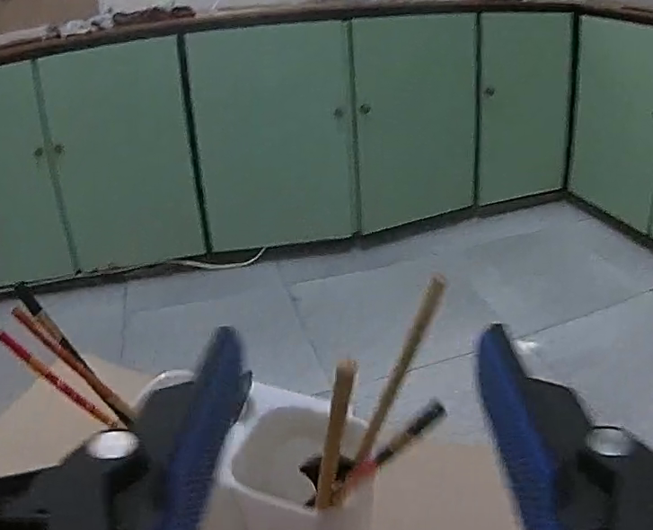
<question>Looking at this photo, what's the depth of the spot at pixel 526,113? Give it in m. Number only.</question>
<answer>1.82</answer>
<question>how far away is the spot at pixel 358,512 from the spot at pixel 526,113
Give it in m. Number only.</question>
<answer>1.82</answer>
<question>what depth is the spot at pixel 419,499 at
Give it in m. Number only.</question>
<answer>0.39</answer>
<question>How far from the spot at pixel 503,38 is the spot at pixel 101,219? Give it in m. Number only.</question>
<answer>1.42</answer>
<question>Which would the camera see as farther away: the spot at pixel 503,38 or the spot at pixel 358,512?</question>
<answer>spot at pixel 503,38</answer>
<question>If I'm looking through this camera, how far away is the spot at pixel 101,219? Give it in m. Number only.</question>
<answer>1.57</answer>
